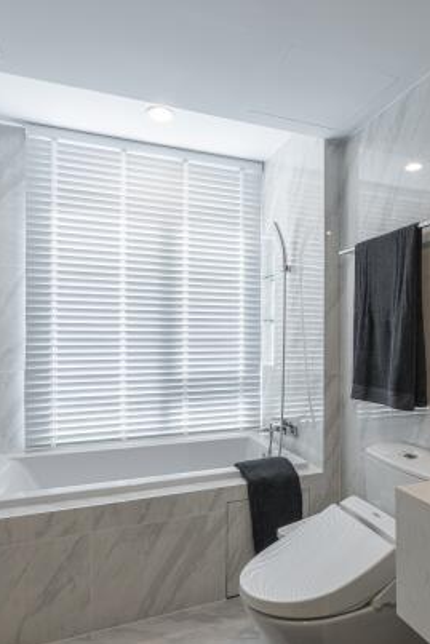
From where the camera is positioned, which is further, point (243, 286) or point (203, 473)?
point (243, 286)

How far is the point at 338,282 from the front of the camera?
8.08ft

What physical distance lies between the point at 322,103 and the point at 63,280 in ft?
5.93

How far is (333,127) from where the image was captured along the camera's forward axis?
2.31 meters

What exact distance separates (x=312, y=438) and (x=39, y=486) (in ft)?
4.97

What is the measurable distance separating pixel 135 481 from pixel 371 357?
1178 millimetres

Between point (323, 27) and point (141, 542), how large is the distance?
2.10 m

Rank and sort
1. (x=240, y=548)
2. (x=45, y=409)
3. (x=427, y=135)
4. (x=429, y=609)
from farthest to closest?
1. (x=45, y=409)
2. (x=240, y=548)
3. (x=427, y=135)
4. (x=429, y=609)

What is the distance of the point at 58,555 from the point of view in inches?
79.7

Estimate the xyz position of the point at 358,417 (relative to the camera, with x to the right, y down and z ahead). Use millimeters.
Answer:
(710, 470, 2247)

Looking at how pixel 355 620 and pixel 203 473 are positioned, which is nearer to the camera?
pixel 355 620

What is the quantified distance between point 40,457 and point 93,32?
6.96 ft

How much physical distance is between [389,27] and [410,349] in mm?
1115

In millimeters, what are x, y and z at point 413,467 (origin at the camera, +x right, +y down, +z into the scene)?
(709, 520, 1608)

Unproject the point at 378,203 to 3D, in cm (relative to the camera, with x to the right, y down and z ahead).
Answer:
(75, -54, 212)

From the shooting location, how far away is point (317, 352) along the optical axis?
2.52m

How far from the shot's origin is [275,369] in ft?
10.1

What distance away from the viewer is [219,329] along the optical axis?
3314mm

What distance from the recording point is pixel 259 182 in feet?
11.1

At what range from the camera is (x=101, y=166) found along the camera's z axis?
123 inches

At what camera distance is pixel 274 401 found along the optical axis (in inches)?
122

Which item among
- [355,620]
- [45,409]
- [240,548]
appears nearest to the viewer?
[355,620]

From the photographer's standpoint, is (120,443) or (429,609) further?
(120,443)
